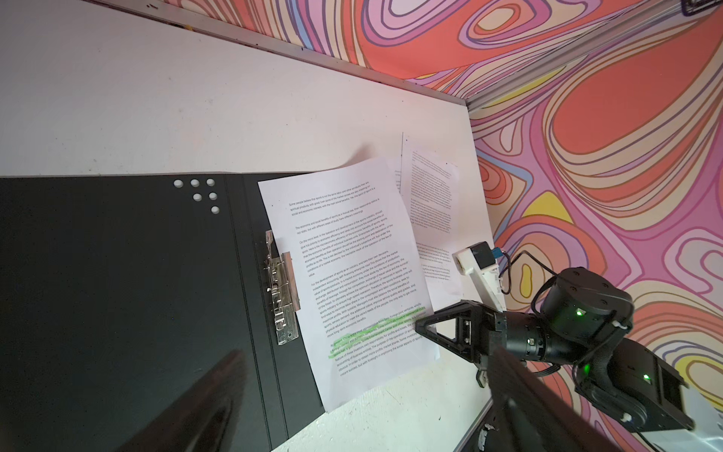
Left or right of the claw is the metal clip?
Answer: left
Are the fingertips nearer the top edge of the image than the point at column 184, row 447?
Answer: yes
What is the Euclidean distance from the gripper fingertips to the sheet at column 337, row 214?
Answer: 31 centimetres
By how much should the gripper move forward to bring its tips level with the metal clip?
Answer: 20 centimetres
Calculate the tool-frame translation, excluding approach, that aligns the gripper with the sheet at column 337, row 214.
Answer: 4 centimetres to the left and 8 centimetres down
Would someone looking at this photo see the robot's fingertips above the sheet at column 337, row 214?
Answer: no
